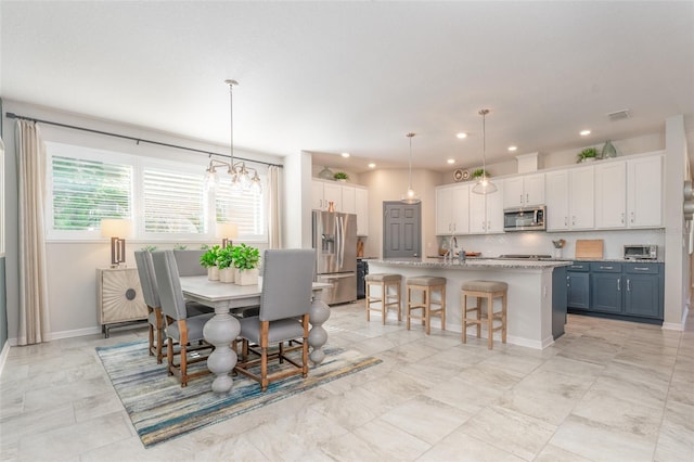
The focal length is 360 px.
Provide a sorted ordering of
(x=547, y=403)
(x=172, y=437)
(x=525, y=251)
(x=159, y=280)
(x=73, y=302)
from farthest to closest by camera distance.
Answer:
(x=525, y=251)
(x=73, y=302)
(x=159, y=280)
(x=547, y=403)
(x=172, y=437)

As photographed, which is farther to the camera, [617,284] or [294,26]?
[617,284]

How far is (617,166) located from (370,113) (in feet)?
12.7

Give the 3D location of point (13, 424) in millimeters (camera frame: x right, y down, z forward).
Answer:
(-2089, 1213, 2232)

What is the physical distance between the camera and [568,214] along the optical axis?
5801 millimetres

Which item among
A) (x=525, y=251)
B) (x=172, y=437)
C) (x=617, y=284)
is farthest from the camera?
(x=525, y=251)

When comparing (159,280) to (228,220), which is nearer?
(159,280)

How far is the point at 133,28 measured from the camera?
259 cm

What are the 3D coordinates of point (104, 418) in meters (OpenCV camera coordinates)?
(-1.57, 1.22, 2.31)

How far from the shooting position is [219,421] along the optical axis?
88.5 inches

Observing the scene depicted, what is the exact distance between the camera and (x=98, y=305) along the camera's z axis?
4359 millimetres

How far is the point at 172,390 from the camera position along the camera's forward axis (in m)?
2.72

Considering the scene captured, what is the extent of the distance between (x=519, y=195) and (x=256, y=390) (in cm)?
558

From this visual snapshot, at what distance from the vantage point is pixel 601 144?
5.71 metres

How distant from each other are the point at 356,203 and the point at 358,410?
17.4ft

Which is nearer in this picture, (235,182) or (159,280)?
(159,280)

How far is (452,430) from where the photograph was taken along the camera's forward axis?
213 centimetres

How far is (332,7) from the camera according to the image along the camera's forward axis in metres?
2.36

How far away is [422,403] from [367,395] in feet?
1.32

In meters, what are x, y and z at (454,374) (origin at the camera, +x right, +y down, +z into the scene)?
(0.91, 1.22, 3.02)

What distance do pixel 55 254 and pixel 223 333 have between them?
312 centimetres

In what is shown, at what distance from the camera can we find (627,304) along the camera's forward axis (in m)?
5.02

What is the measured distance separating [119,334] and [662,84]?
6.60 m
